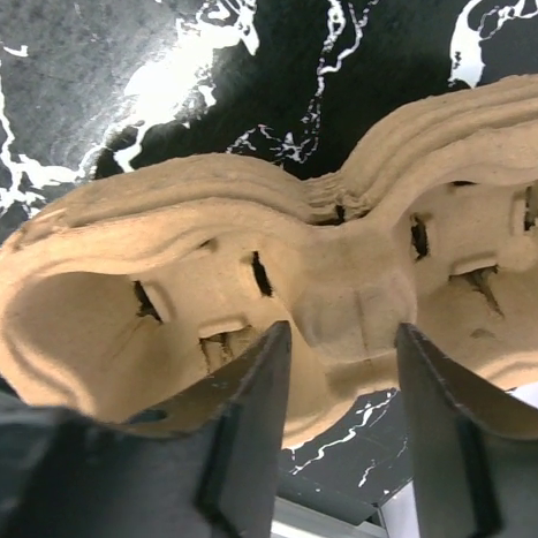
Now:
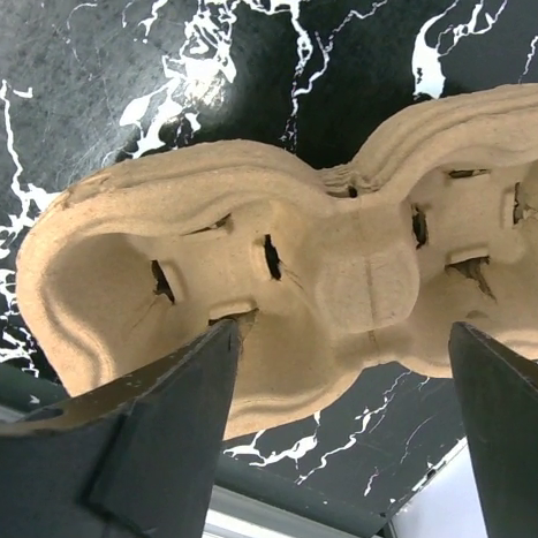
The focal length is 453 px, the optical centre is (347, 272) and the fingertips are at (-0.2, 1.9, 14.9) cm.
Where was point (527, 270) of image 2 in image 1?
out of view
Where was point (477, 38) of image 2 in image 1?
[523, 23]
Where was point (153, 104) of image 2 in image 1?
[164, 73]
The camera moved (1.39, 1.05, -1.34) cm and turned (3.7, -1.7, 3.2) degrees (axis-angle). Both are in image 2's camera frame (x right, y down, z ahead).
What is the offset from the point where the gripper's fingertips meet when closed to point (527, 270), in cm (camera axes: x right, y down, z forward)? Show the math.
In image 1: out of view, so can't triangulate
Depth by eye ≈ 19.1 cm
Right of the camera = (x − centre x) × depth ÷ focal length = (527 − 347) × 19.1 ÷ 453 = 7.6 cm
Down from the camera = (y − centre y) × depth ÷ focal length = (270 − 272) × 19.1 ÷ 453 = -0.1 cm
From the fingertips = (right, down, depth) − fingertips = (7.6, -0.1, 19.1) − (-0.2, 1.9, 14.9) = (7.8, -2.0, 4.2) cm
Would the fingertips close on that exact spot? no
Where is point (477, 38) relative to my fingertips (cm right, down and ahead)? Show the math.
In image 1: (523, 23)
Lens distortion: small
Corrected for the turn = (523, 23) rotated by (-3.7, 1.7, -3.2) degrees = (519, 48)
Disparity in x = 519 − 477 = 42 px
Pixels from centre = 519 − 347 = 172 px
Depth = (focal length × move right − pixels from centre × move ahead) ÷ disparity = (453 × 1.39 − 172 × (-1.34)) ÷ 42 = (629.67 − (-230.48)) ÷ 42 = 860.15 ÷ 42 = 20.5 cm
Right of the camera = (x − centre x) × depth ÷ focal length = (477 − 347) × 20.5 ÷ 453 = 5.9 cm
Down from the camera = (y − centre y) × depth ÷ focal length = (38 − 272) × 20.5 ÷ 453 = -10.6 cm
From the fingertips = (right, down, depth) − fingertips = (5.9, -10.6, 20.5) − (-0.2, 1.9, 14.9) = (6.1, -12.5, 5.6) cm
Would the fingertips close on that exact spot? no
